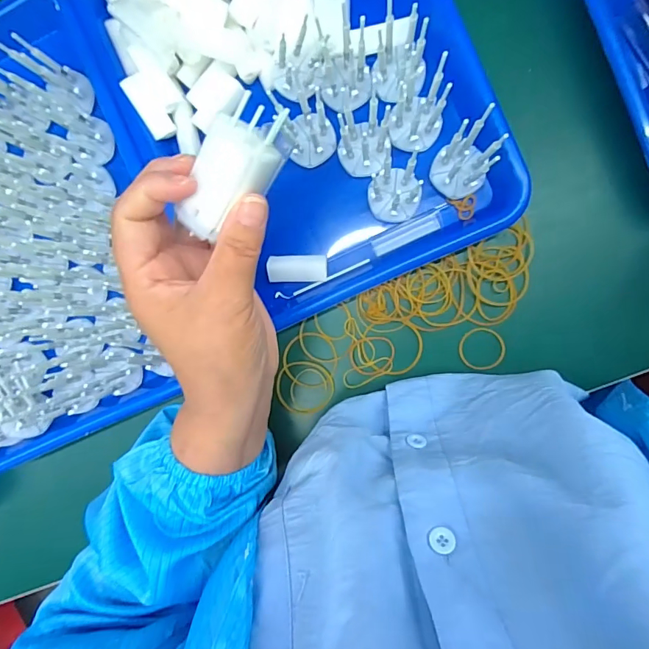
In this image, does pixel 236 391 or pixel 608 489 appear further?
pixel 236 391

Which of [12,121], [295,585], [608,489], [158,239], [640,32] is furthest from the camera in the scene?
[12,121]

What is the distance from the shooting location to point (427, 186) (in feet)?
1.07

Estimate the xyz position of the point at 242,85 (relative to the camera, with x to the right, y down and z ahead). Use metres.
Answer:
(-0.063, -0.185, 0.335)

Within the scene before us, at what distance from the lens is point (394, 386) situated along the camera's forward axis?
0.32m

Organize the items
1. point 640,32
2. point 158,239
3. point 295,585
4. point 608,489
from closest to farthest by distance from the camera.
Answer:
point 608,489 → point 295,585 → point 158,239 → point 640,32

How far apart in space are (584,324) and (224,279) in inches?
10.86

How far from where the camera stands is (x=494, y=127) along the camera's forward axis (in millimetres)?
304

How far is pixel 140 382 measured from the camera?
356mm

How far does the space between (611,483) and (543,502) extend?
29mm

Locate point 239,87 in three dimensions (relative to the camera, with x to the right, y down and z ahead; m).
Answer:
(-0.065, -0.182, 0.333)

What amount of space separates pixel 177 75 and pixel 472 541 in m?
0.37

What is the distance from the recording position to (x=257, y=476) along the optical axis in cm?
29.6

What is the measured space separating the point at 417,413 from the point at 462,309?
9.1cm

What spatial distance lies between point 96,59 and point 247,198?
0.23 meters

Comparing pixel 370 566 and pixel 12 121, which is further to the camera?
pixel 12 121

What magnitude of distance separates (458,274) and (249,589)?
24.9 centimetres

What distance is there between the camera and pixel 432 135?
0.32 metres

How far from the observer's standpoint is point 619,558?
162 millimetres

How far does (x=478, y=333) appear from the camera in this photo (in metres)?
0.34

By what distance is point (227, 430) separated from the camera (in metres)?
0.25

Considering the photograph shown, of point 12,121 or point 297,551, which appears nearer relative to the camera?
point 297,551

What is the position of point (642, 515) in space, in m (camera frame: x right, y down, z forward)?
(0.130, 0.078, 0.178)
